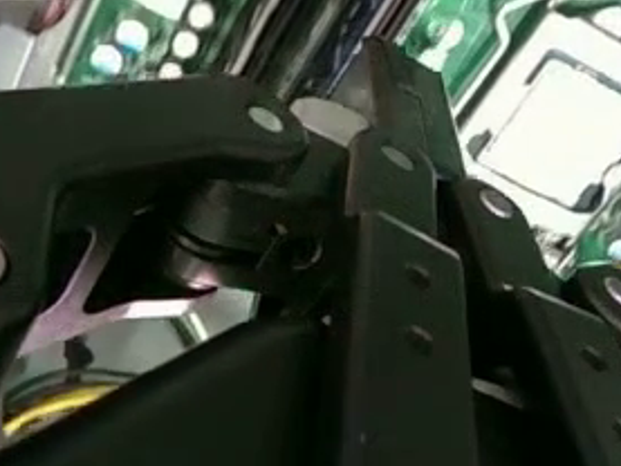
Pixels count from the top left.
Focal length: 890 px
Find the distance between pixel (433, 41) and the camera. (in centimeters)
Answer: 21.7 centimeters
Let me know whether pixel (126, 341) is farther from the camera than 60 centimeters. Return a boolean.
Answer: false
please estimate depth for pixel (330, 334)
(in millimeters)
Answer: 88 millimeters
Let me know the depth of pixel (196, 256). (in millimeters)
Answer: 114 millimeters
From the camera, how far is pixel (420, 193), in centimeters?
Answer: 12.0 centimeters
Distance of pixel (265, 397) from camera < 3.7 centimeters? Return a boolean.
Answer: false
